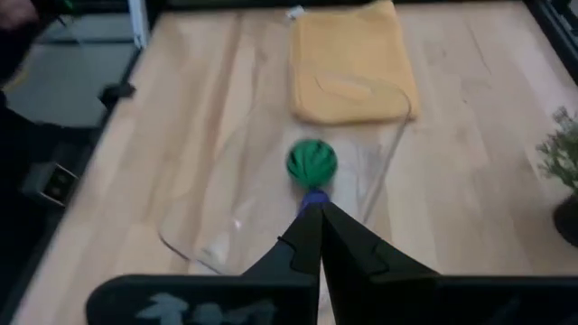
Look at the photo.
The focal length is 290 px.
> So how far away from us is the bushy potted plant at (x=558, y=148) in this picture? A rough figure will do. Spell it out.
ten inches
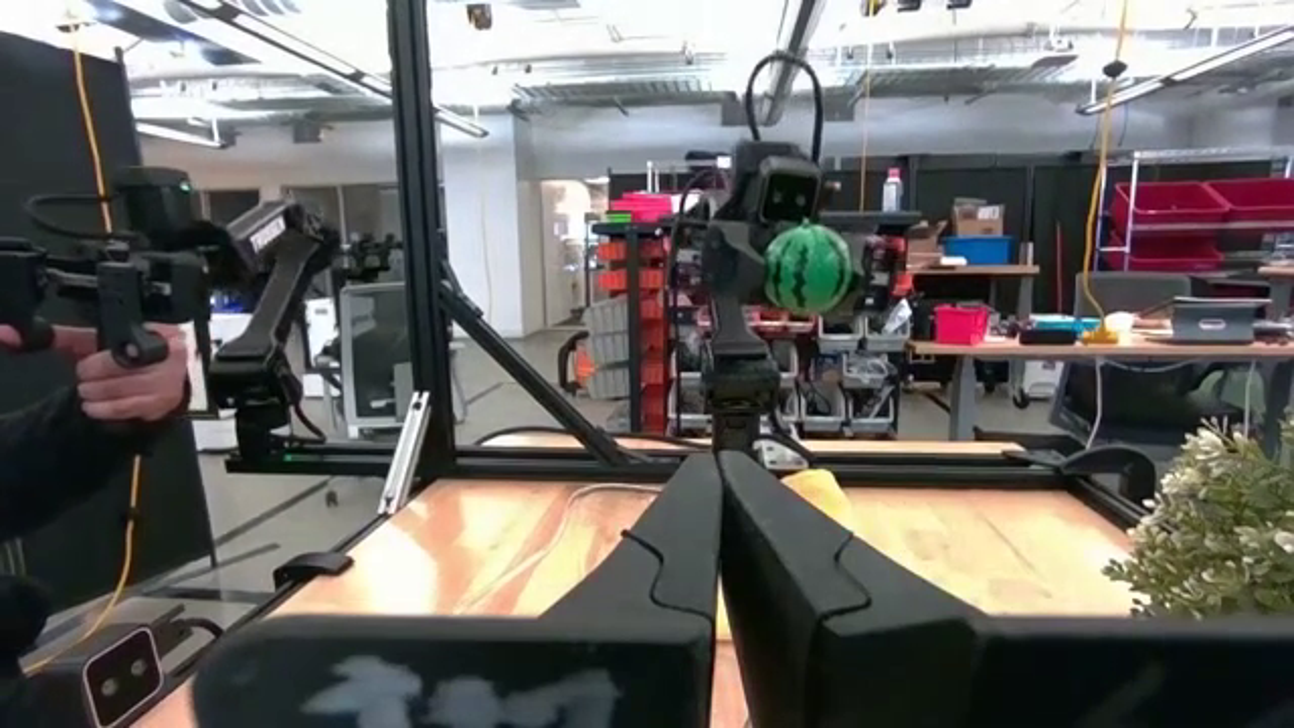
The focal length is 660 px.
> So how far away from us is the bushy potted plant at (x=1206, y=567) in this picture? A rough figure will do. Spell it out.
eleven inches
